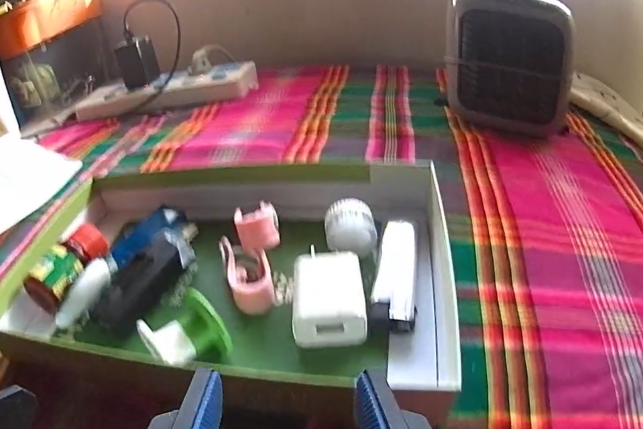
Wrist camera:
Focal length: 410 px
The white charger stays where it is. Does the plaid cloth near 613,359 need to be moved left or right to reach it? left
If the robot picked up the small grey heater, would it need to carry it left or right to reach the pink clip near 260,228? left
Would getting the small grey heater to the white charger involve moving it closer to the camera or farther from the camera? closer
Compared with 1.6 cm, is the white charger narrower? Return a boolean. false
Which way in the image, up or down, should the robot move the pink clip to put it at the plaid cloth near 613,359? down
Does the plaid cloth near 613,359 have to move farther from or closer to the camera to get to the small grey heater? farther
